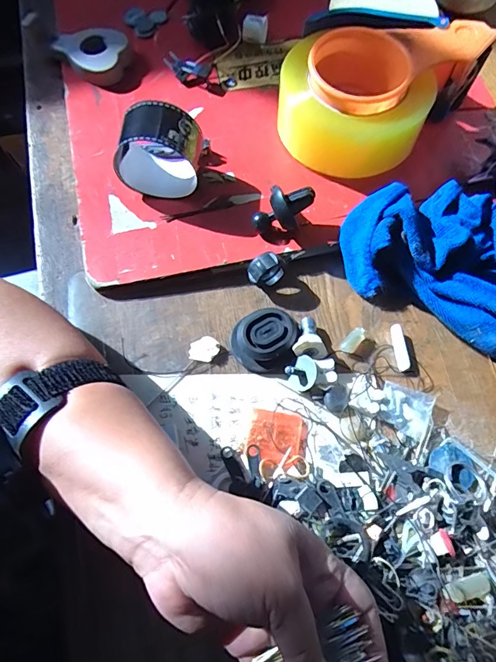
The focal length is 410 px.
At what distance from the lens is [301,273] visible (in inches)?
13.02

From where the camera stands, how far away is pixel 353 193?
34.1 cm

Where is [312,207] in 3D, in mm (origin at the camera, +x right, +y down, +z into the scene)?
(52, -99, 330)

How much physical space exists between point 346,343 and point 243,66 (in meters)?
0.284

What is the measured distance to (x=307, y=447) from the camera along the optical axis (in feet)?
0.925

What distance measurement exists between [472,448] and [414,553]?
3.22 inches

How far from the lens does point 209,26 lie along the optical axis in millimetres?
403

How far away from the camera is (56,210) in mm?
340

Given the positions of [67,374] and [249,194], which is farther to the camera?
[249,194]

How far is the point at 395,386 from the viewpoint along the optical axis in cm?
29.6

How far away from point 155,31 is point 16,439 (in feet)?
1.348

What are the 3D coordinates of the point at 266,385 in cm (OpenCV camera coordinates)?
(1.3, 3.9, 29.5)

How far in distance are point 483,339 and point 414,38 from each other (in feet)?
0.791

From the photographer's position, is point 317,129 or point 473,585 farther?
point 317,129

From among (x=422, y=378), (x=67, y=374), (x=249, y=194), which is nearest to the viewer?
(x=67, y=374)

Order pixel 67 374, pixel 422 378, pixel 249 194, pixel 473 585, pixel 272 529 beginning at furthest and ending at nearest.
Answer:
pixel 249 194 > pixel 422 378 > pixel 473 585 > pixel 67 374 > pixel 272 529

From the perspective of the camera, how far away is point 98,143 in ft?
1.172

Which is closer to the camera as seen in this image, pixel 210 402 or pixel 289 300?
pixel 210 402

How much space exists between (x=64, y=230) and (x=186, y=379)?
162mm

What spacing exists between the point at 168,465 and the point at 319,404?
0.423ft

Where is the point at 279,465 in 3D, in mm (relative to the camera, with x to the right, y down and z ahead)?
(21, 89, 272)

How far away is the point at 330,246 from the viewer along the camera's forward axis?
0.324 m

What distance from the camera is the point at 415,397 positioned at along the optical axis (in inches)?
11.37
